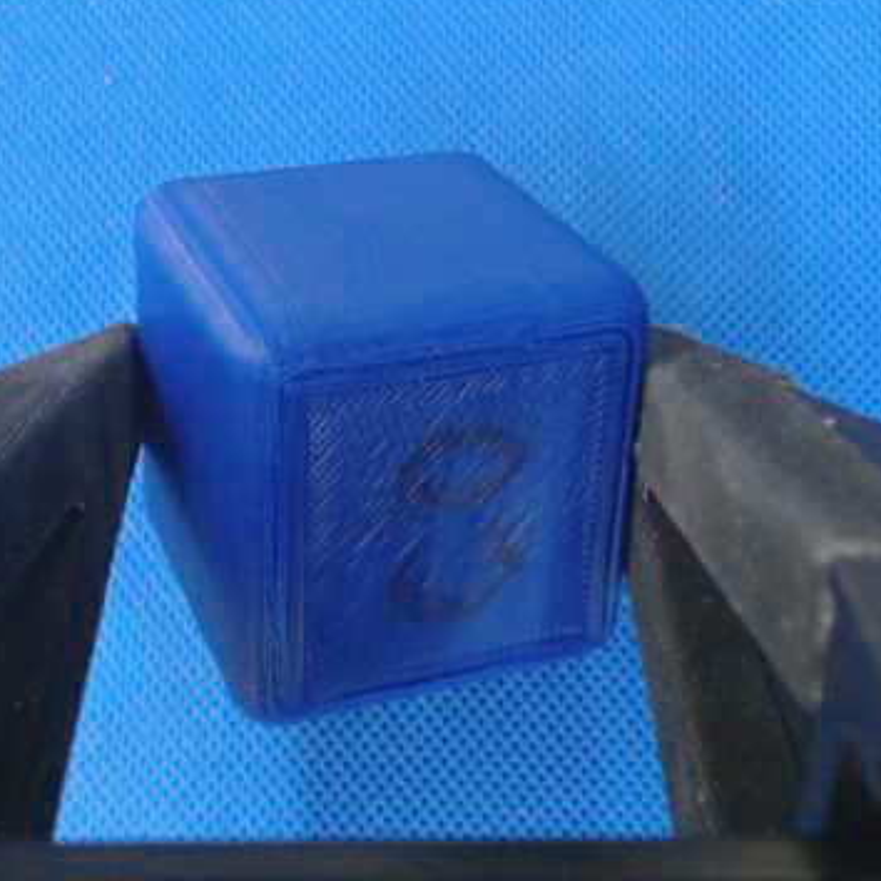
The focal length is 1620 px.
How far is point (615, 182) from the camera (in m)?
0.20
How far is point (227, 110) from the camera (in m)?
0.20
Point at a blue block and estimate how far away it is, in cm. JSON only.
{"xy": [396, 359], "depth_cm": 12.5}
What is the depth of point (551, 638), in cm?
14.4
